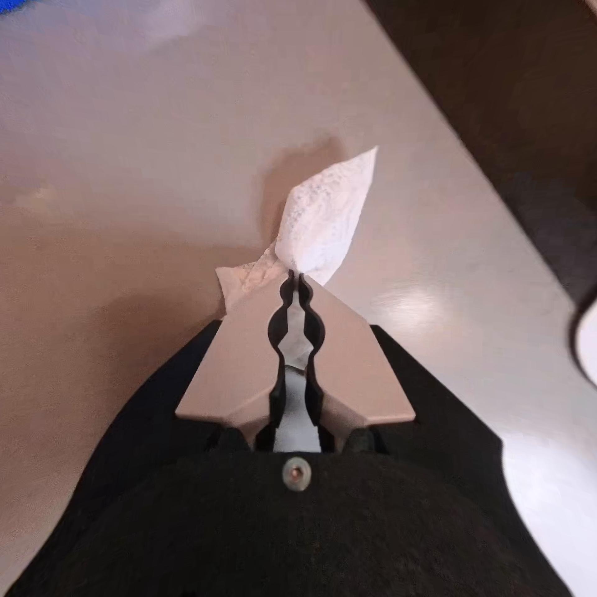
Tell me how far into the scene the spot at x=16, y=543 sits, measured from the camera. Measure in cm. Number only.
13.9
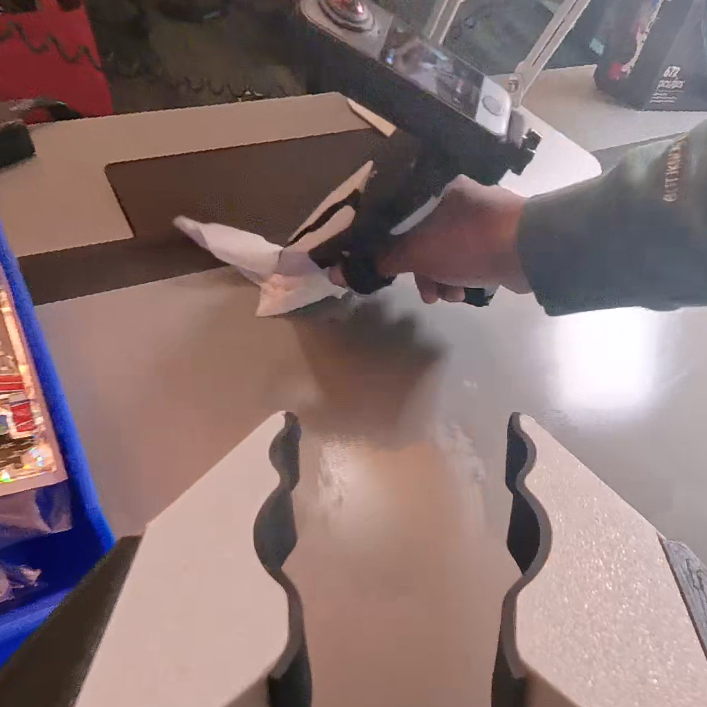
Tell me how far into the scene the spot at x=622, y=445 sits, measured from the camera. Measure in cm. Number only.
36.7
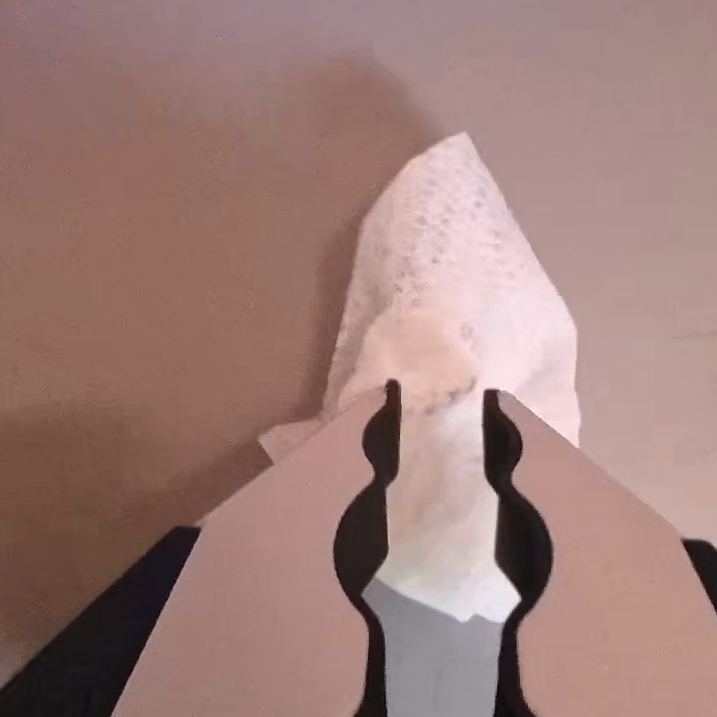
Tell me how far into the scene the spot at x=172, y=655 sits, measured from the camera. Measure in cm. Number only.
7.6
